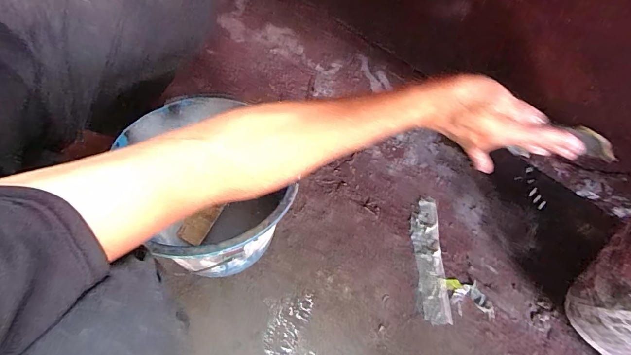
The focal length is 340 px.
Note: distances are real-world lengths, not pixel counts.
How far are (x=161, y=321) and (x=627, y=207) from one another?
0.50 meters

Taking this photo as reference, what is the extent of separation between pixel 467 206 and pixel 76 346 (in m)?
0.72

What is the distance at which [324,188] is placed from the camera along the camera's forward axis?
0.75 m

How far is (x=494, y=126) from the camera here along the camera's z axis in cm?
35.9

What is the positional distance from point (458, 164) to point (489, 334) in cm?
35.7

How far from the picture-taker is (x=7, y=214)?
0.626ft

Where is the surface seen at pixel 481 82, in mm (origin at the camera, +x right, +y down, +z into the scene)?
(170, -97, 352)

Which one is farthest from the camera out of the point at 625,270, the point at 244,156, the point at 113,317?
the point at 625,270

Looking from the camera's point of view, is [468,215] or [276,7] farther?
[276,7]

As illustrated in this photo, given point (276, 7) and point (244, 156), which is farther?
point (276, 7)

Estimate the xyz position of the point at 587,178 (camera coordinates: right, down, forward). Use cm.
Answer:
(32.3, 0.1, 40.9)

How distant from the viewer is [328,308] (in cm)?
62.5

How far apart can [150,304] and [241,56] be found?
81.9cm

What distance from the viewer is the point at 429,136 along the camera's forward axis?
0.83 metres

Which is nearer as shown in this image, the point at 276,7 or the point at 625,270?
the point at 625,270

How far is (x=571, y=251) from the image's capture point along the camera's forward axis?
0.68m

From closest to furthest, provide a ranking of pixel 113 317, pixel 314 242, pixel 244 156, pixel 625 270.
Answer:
pixel 113 317
pixel 244 156
pixel 625 270
pixel 314 242

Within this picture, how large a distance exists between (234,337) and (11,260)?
1.508 ft

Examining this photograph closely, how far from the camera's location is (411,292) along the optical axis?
2.138 ft

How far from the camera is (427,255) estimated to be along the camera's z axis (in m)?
0.69

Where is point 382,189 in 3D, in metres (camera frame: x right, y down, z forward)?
(0.148, 0.027, 0.762)

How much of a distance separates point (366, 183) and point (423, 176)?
0.13 meters

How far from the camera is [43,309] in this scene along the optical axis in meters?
0.20
